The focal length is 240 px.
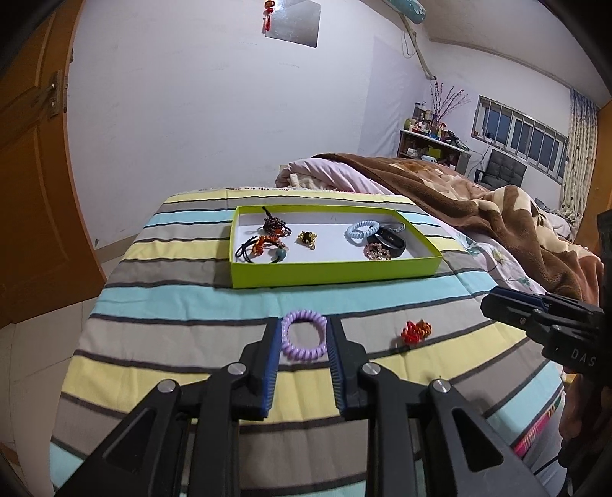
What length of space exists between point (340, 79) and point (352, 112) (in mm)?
310

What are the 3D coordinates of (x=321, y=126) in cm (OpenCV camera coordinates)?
(14.5, -98.3, 149.5)

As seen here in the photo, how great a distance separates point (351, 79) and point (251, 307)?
1900mm

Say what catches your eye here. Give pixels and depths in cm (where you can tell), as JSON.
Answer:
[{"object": "shallow lime-green tray", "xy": [333, 273], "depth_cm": 26.1}, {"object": "pale blue spiral tie", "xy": [362, 231]}, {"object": "black wristband", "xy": [388, 243]}, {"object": "striped bedspread", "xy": [184, 306], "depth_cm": 21.8}, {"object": "small gold brooch", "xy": [307, 239], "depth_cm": 32.9}, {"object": "purple spiral hair tie", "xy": [304, 340]}]

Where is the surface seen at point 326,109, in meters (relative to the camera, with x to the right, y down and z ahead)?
(0.174, -1.100, 1.425)

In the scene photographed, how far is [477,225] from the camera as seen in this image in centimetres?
54.5

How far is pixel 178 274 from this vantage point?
25.4 centimetres

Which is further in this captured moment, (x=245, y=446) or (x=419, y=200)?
(x=419, y=200)

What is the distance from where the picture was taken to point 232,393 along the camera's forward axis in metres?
0.065

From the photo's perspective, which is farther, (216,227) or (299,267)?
(216,227)

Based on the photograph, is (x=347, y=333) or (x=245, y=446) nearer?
(x=245, y=446)

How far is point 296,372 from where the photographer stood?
0.590 ft

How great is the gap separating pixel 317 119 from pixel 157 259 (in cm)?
157.2

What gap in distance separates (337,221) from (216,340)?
0.920 feet

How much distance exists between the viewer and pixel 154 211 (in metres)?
1.114

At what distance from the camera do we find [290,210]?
368mm

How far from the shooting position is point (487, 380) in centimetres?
16.5

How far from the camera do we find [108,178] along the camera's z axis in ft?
2.751
